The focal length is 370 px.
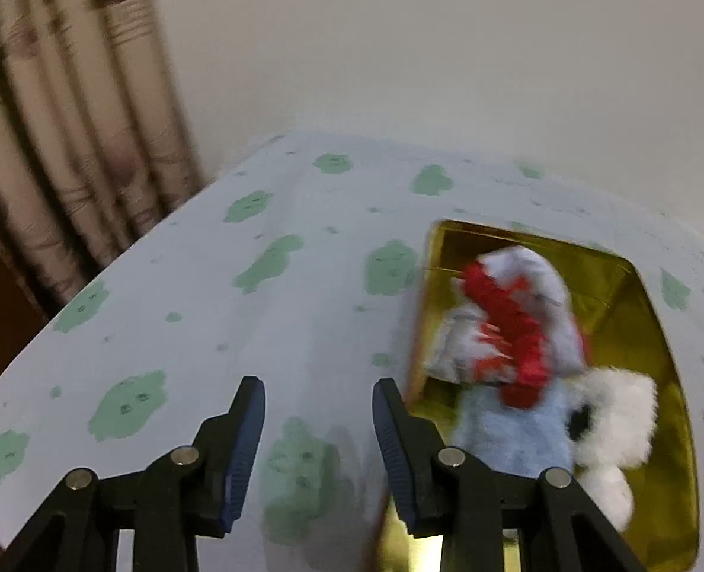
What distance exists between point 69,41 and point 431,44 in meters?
0.561

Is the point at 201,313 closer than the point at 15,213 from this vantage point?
Yes

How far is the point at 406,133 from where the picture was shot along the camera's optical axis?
0.476m

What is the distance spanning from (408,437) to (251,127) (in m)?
0.608

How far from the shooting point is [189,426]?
189 mm

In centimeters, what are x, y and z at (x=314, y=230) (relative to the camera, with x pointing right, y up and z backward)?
(-3.5, 5.3, -33.9)

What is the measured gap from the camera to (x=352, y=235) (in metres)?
0.334

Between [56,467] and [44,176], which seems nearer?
[56,467]

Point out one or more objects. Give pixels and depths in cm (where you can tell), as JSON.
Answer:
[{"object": "beige patterned curtain", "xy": [45, 129], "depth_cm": 37.4}, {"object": "open gold-lined tin", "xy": [643, 307]}]

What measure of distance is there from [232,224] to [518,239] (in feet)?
0.885

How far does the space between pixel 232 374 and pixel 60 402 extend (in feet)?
0.452

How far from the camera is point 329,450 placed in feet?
0.609

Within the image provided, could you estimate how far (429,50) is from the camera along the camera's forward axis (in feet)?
1.256

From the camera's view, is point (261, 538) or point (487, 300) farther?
point (487, 300)

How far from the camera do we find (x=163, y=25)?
0.466 metres

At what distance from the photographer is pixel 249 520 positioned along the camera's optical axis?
15.2cm

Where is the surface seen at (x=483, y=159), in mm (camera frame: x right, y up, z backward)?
(180, 170, -447)

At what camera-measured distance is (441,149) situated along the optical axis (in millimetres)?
468
